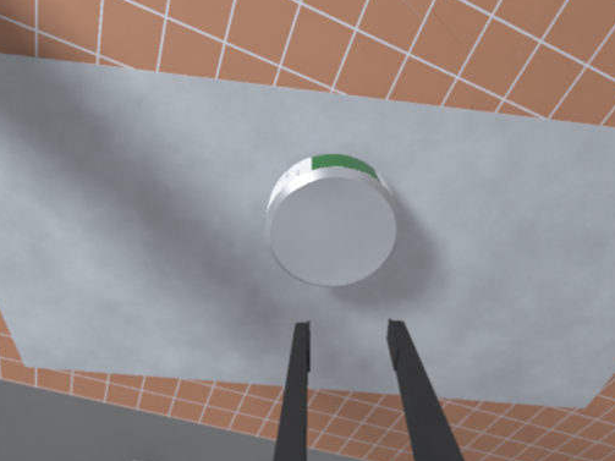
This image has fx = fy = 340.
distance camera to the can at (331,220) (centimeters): 20.2
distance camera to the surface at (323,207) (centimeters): 19.7
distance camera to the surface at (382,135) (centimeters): 21.1
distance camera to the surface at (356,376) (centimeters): 32.4
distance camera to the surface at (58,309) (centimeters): 28.5
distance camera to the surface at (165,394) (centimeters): 34.3
